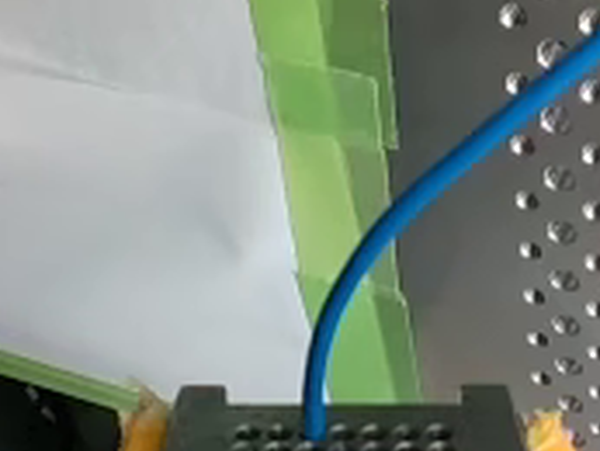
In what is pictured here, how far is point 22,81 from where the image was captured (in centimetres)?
40.5

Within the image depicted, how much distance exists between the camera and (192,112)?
1.162ft

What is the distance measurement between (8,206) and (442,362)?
215mm

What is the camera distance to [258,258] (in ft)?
1.270

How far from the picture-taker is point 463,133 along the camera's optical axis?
30.0cm

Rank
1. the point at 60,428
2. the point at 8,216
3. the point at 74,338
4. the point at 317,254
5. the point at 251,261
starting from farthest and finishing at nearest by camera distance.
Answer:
the point at 60,428, the point at 74,338, the point at 8,216, the point at 251,261, the point at 317,254

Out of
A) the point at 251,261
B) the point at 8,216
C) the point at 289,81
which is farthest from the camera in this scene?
the point at 8,216

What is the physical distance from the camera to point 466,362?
36.9cm

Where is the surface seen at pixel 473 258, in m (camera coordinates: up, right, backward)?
(-0.010, 0.055, -0.331)

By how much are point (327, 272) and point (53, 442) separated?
0.693 meters

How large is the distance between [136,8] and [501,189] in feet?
0.420

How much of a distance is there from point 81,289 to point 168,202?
0.344ft

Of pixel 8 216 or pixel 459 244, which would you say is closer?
pixel 459 244

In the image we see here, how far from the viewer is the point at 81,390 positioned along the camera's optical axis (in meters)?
0.554

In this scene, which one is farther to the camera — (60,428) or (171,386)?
(60,428)

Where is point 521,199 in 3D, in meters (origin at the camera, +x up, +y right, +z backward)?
(0.008, 0.065, -0.307)

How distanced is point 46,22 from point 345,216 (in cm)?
12.5

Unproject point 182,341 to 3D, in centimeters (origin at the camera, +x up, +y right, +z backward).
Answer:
(-5.2, -5.2, -46.2)

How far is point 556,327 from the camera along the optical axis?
0.335 metres

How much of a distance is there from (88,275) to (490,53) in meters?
0.251

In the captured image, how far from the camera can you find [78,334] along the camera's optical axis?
1.678 ft

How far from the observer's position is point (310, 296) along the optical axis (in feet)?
1.265

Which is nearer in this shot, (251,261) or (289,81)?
(289,81)
